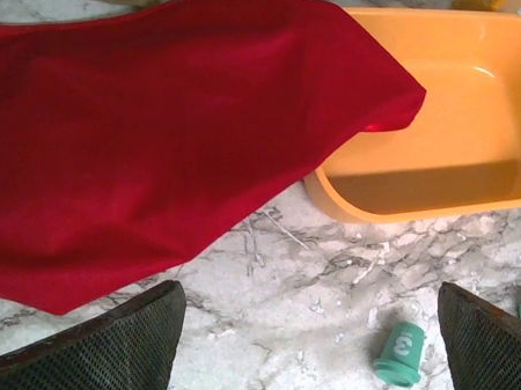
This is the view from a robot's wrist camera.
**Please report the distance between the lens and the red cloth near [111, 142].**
0.305 m.

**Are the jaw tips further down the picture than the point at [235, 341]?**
No.

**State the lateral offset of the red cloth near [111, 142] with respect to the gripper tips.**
0.130 m left.

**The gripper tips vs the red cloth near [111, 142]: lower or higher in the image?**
Lower.

